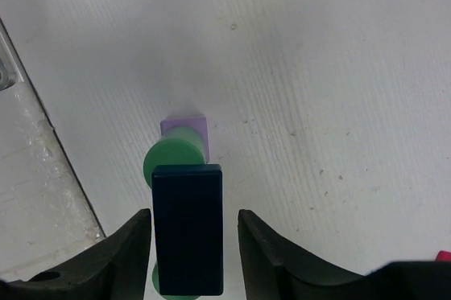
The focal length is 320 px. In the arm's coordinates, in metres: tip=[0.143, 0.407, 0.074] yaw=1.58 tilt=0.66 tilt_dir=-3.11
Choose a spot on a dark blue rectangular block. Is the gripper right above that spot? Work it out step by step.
Dark blue rectangular block: at (187, 191)
Going straight down, the gripper lands at: (196, 208)
Error right in the picture ≈ -0.004 m
Error up in the picture ≈ 0.012 m
Picture right, in the arm's axes = (cos(yaw), sin(yaw)) = (cos(1.58), sin(1.58)) = (-0.009, 1.000)
Picture up, in the arm's axes = (-sin(yaw), cos(yaw)) = (-1.000, -0.009)
Move = error right * picture right + error up * picture up = -0.004 * (-0.009, 1.000) + 0.012 * (-1.000, -0.009) = (-0.012, -0.004) m
New position = tip + move = (0.143, 0.407) + (-0.012, -0.004) = (0.131, 0.403) m
Length of the move = sqrt((-0.012)^2 + (-0.004)^2) = 0.013 m
Lined up (within 0.02 m)? 0.013 < 0.02, so yes
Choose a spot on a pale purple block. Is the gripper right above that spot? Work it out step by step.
Pale purple block: at (197, 121)
Going straight down, the gripper lands at: (196, 208)
Error right in the picture ≈ -0.002 m
Error up in the picture ≈ 0.035 m
Picture right, in the arm's axes = (cos(yaw), sin(yaw)) = (cos(1.58), sin(1.58)) = (-0.009, 1.000)
Picture up, in the arm's axes = (-sin(yaw), cos(yaw)) = (-1.000, -0.009)
Move = error right * picture right + error up * picture up = -0.002 * (-0.009, 1.000) + 0.035 * (-1.000, -0.009) = (-0.035, -0.002) m
New position = tip + move = (0.143, 0.407) + (-0.035, -0.002) = (0.108, 0.405) m
Length of the move = sqrt((-0.035)^2 + (-0.002)^2) = 0.035 m
Lined up (within 0.02 m)? 0.035 >= 0.02, so no
